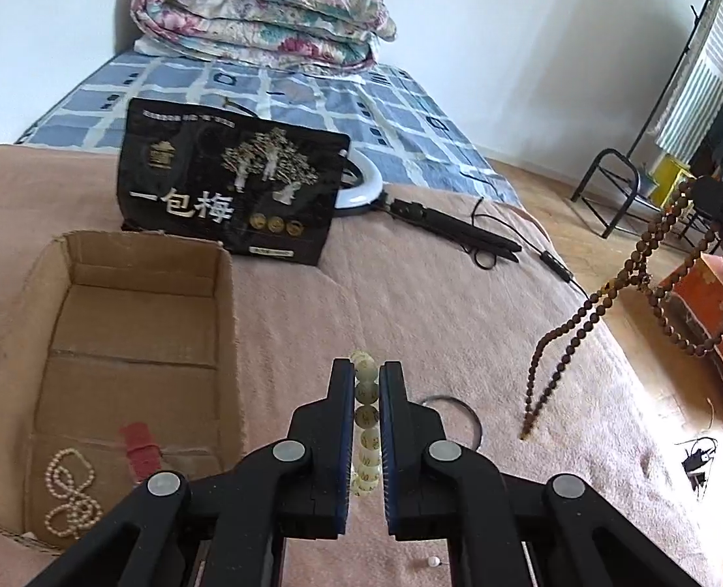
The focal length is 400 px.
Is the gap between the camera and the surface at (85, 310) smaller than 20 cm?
No.

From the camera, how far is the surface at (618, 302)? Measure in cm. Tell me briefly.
In camera coordinates, the surface at (618, 302) has a depth of 132.2 cm.

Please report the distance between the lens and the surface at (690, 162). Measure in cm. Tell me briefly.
In this image, the depth of the surface at (690, 162) is roughly 169.6 cm.

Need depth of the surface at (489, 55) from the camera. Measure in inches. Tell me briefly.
In camera coordinates, the surface at (489, 55) has a depth of 59.0 in.

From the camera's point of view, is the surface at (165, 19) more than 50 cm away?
Yes.

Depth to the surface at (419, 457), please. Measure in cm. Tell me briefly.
Looking through the camera, the surface at (419, 457) is about 8.4 cm away.

